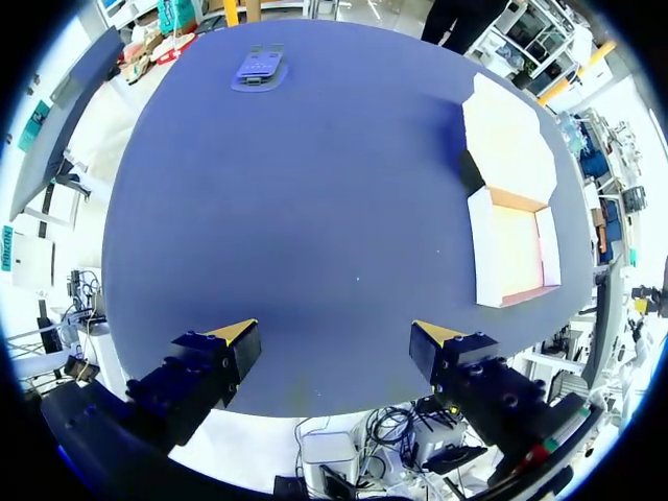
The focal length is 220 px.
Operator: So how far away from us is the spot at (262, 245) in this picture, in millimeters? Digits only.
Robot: 212
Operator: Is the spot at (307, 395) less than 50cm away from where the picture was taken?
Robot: yes
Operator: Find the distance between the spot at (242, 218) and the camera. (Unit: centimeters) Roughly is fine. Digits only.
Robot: 21
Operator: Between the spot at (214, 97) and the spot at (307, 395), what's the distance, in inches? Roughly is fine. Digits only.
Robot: 16
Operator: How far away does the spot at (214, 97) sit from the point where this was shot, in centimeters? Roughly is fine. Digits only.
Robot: 23
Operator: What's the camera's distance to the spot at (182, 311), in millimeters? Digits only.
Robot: 189
